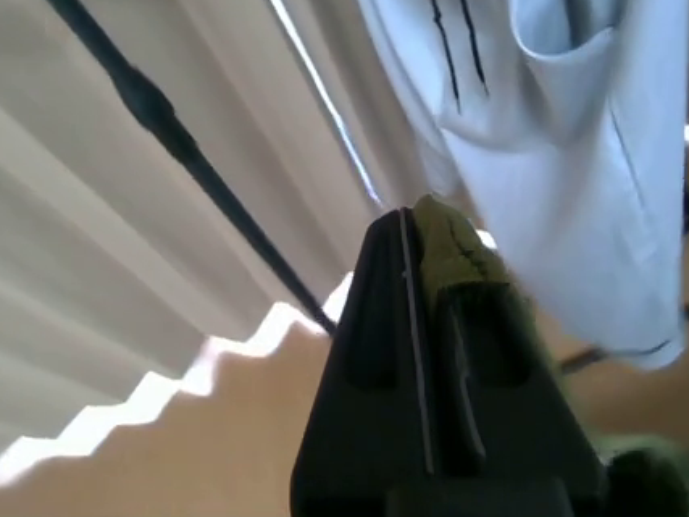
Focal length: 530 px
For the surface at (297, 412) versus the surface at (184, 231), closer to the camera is the surface at (184, 231).
